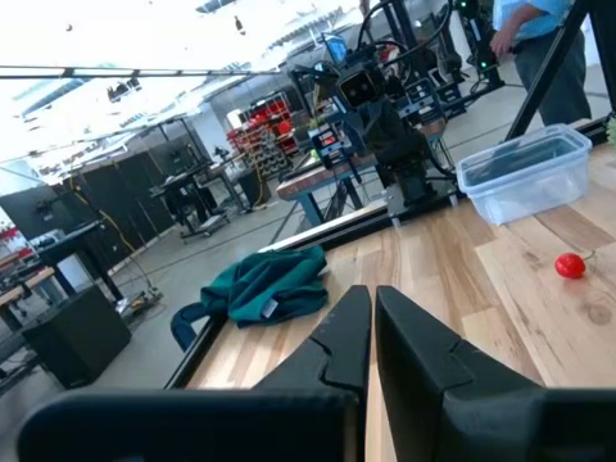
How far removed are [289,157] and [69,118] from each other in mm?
2498

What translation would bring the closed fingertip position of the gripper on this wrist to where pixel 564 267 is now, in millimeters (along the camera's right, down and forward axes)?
(232, 16, 278)

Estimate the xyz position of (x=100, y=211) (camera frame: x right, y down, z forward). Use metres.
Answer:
(-2.174, -0.208, 4.547)

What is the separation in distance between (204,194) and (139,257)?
3.568 feet

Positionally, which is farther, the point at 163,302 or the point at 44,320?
the point at 163,302

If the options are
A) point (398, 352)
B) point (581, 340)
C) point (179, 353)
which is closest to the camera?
point (398, 352)

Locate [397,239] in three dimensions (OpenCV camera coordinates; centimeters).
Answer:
(15.2, 1.4, 69.7)

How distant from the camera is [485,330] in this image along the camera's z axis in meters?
0.38

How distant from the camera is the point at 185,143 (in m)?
5.23

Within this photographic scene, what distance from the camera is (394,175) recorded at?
0.75 metres

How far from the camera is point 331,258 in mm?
766

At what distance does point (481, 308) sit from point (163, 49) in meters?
5.26

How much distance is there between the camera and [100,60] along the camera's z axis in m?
4.62

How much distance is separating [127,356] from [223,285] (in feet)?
10.22

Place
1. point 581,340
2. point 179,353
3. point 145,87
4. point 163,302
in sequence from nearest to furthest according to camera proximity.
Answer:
1. point 581,340
2. point 179,353
3. point 163,302
4. point 145,87

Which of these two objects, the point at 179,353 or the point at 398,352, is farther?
the point at 179,353

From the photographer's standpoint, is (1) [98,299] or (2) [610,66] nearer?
(2) [610,66]

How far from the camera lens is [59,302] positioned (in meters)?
3.65

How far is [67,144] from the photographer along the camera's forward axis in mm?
4830

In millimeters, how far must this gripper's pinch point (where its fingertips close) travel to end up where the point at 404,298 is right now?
14

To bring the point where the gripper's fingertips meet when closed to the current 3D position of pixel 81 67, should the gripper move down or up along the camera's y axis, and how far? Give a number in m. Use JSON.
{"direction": "up", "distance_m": 1.705}

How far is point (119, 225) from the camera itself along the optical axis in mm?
4741

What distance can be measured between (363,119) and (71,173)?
4.68 meters

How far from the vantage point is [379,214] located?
82.8 cm

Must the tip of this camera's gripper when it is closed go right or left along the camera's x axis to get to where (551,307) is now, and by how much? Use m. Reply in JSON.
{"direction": "right", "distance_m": 0.207}

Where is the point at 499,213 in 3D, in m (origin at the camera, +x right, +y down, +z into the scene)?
(0.268, -0.024, 0.560)

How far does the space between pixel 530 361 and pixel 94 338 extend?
142.82 inches
